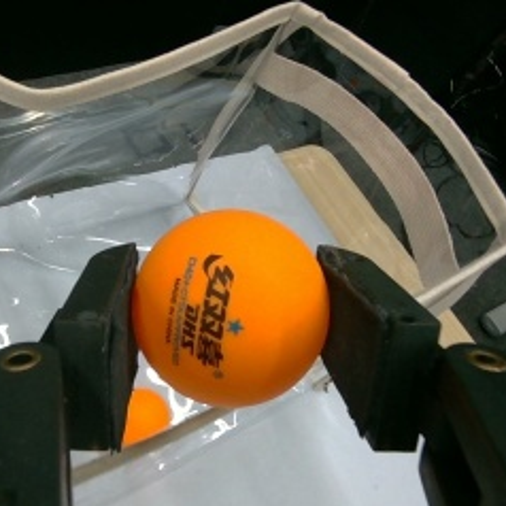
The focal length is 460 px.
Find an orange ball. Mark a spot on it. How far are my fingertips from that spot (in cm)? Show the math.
Where the fingertips would meet: at (225, 281), depth ≈ 11.2 cm
Orange ball: at (228, 307), depth ≈ 6.6 cm
Forward = object depth - fingertip depth = 6.6 - 11.2 = -4.6 cm
Right of the fingertips ≈ -0.3 cm
Down from the fingertips ≈ 0.1 cm
Straight-line distance = √(forward² + right² + down²) = √((-4.6)² + (-0.3)² + 0.1²) = 4.6 cm
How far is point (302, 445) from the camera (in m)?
0.35
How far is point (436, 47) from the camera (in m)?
1.36
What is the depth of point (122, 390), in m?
0.08
